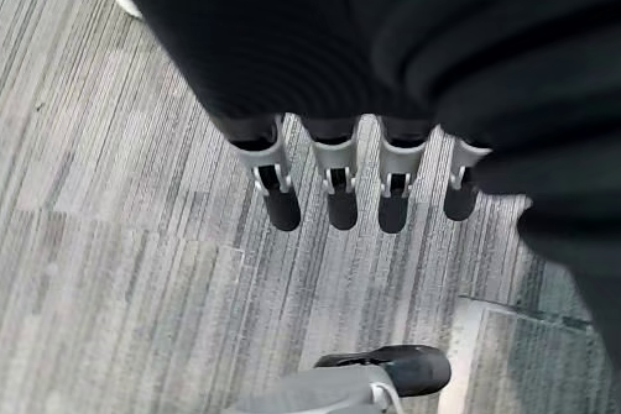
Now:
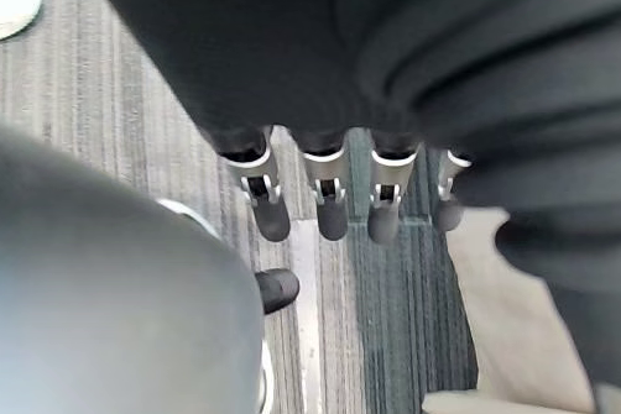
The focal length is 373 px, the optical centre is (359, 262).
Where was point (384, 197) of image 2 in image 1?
moved
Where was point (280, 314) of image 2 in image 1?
[420, 400]
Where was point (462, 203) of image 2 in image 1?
on the gripper
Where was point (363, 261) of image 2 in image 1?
[533, 367]
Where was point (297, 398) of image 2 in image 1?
out of view
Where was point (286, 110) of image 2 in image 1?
on the gripper
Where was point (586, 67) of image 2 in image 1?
moved
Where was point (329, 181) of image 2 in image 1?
moved
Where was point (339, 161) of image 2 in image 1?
moved
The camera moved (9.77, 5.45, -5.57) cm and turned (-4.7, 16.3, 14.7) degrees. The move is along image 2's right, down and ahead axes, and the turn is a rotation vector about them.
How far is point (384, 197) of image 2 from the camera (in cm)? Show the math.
Same point in image 1: it moved, so can't triangulate
Depth ~ 16.3 cm
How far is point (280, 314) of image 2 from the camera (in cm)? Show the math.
Same point in image 1: (420, 400)
Lens distortion: small
Without the rotation = (420, 400) rotated by (4.7, -16.3, -14.7) degrees = (342, 359)
Shift in x = 342 - 280 = 62 px
Pixels from centre = 342 - 359 = -17 px
Depth = (focal length * move right - pixels from centre * move ahead) / shift = (373 * 9.77 - (-17) * (-5.57)) / 62 = (3644.21 - 94.69) / 62 = 3549.52 / 62 = 57.3 cm
